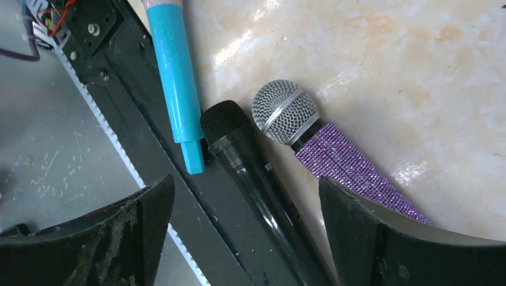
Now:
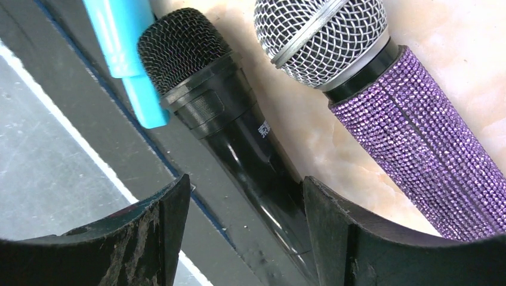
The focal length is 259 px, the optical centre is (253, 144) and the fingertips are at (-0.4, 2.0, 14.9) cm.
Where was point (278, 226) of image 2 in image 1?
[278, 233]
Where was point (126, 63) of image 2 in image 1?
[184, 134]
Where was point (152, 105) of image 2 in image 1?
[196, 159]
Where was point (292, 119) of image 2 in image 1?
[281, 167]
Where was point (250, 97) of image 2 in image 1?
[260, 148]
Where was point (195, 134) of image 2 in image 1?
[226, 168]
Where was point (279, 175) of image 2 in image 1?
[277, 196]
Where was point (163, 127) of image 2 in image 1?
[201, 174]
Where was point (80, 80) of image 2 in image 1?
[151, 146]
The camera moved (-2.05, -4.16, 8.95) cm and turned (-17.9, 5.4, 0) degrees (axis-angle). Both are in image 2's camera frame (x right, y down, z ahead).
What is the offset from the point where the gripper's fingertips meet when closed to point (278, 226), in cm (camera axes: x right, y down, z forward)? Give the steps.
Match in image 1: (278, 233)
Lens distortion: small
Corrected for the turn = (278, 233) rotated by (17.9, -5.4, 0) degrees = (253, 149)
Disparity in y = 149 - 226 = -77 px
Pixels from centre = 149 - 144 = 5 px
Depth = (focal length * move down - pixels from centre * move ahead) / disparity = (259 * (-4.16) - 5 * 8.95) / (-77) = (-1077.44 - 44.75) / (-77) = -1122.19 / (-77) = 14.6 cm
Right of the camera = (x - centre x) * depth / focal length = (278 - 253) * 14.6 / 259 = 1.4 cm
Down from the camera = (y - centre y) * depth / focal length = (226 - 144) * 14.6 / 259 = 4.6 cm
Offset = (right, down, depth) - fingertips = (1.4, 4.6, 14.6) - (-0.4, 2.0, 14.9) = (1.8, 2.6, -0.3) cm
Between the fingers? maybe
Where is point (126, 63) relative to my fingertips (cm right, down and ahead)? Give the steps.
Match in image 1: (184, 134)
Lens distortion: small, but the parallax is too slight for a reliable depth
Depth by eye: about 14.1 cm
Right of the camera = (x - centre x) * depth / focal length = (126 - 253) * 14.1 / 259 = -6.9 cm
Down from the camera = (y - centre y) * depth / focal length = (63 - 144) * 14.1 / 259 = -4.4 cm
Offset = (right, down, depth) - fingertips = (-6.9, -4.4, 14.1) - (-0.4, 2.0, 14.9) = (-6.5, -6.4, -0.8) cm
Between the fingers? no
